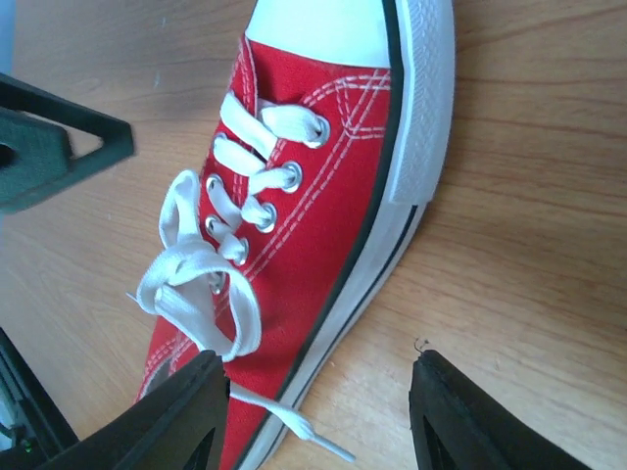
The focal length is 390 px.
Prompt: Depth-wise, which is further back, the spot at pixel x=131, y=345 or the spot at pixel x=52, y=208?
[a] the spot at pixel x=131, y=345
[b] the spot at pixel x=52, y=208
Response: b

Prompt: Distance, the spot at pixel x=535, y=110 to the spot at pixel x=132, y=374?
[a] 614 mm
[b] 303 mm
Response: b

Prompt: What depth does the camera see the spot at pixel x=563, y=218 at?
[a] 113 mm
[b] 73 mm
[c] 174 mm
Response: a

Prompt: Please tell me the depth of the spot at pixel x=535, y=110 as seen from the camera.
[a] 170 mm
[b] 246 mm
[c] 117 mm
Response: c

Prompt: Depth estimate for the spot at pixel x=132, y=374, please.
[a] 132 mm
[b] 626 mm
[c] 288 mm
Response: c

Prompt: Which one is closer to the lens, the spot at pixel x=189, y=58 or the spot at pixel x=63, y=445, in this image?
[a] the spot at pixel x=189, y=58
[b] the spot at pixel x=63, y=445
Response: a

